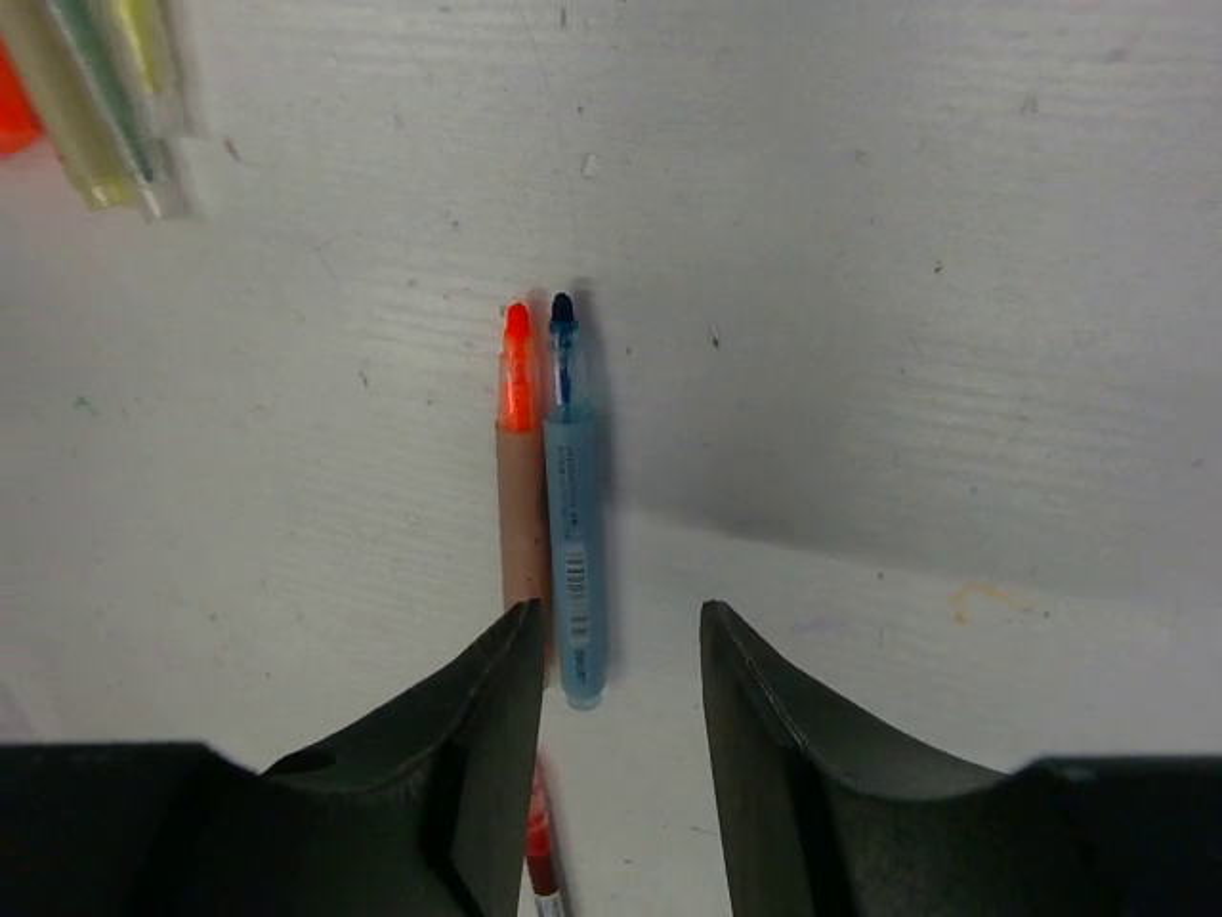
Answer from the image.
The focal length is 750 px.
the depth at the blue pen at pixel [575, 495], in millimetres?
160 millimetres
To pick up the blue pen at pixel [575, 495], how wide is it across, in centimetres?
1.1 centimetres
